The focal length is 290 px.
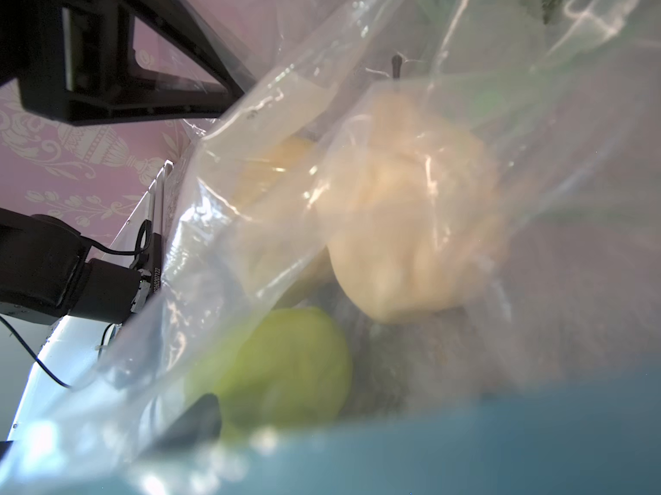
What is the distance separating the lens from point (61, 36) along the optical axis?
4.39 inches

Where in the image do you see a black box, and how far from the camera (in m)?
[20,270], 0.282 m

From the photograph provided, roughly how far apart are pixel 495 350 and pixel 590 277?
40 millimetres

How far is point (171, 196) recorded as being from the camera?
19.24 inches

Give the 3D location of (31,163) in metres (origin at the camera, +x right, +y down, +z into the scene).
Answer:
(-0.509, -0.134, 0.522)

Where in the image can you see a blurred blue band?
[468,450]

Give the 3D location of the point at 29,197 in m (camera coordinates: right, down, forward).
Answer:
(-0.539, -0.083, 0.550)

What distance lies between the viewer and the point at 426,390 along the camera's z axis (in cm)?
11.9

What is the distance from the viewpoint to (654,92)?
0.101m

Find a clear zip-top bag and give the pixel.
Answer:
(559, 172)

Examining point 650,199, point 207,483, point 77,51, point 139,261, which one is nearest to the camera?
point 650,199

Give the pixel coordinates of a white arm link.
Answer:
(61, 351)

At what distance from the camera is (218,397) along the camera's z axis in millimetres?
142

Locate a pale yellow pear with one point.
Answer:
[410, 207]

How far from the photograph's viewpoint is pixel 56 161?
0.533 metres

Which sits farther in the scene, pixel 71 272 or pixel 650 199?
pixel 71 272

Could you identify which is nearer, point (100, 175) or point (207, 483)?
point (207, 483)

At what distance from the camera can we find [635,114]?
10.2cm

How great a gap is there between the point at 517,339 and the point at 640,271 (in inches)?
1.68

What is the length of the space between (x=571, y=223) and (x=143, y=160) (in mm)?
674

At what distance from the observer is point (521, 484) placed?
7.7cm

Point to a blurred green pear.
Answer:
[285, 369]

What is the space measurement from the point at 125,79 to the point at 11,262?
0.257 meters
